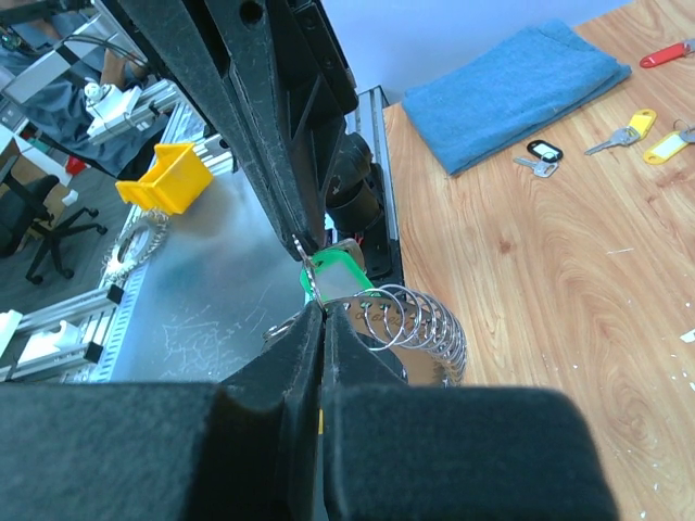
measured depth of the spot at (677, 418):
30.7 cm
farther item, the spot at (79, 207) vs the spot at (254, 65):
The spot at (79, 207)
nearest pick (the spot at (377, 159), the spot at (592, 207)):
The spot at (592, 207)
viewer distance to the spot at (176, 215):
81.3 cm
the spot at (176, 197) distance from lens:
76.9 cm
